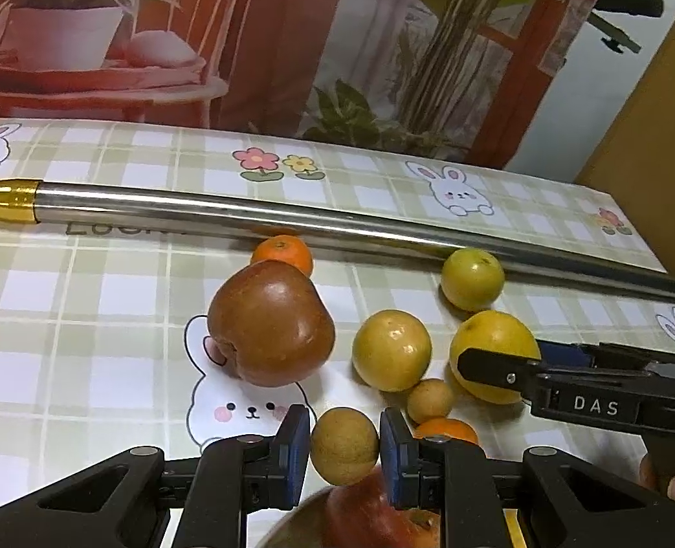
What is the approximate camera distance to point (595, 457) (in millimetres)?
295

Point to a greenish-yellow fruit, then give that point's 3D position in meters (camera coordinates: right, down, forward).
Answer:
[473,279], at (0.096, 0.003, 0.336)

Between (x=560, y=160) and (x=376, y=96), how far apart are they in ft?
2.396

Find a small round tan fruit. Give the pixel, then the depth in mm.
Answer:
(344, 446), 141 mm

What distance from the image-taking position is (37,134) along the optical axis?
0.363 meters

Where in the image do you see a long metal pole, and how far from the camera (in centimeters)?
[286, 220], 33.3 centimeters

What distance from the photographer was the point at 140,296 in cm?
28.1

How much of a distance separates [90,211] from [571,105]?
1.152m

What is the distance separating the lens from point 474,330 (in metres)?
0.288

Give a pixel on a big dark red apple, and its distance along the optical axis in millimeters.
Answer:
[273, 340], 233 millimeters

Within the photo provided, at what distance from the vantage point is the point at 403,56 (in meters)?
0.623

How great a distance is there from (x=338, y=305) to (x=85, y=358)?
0.550ft

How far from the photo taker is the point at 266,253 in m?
0.302

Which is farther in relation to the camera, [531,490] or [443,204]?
[443,204]

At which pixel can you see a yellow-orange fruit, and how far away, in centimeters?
(392, 350), 26.5 centimeters

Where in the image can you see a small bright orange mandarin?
(283, 256)

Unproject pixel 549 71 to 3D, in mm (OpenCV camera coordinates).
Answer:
(342, -334, 688)

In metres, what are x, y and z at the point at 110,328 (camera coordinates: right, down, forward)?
(-0.132, 0.030, 0.259)

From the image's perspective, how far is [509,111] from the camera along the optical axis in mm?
727

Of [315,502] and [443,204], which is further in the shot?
[443,204]

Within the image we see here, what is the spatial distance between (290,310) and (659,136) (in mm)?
619

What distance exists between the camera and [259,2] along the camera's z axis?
51.8 cm
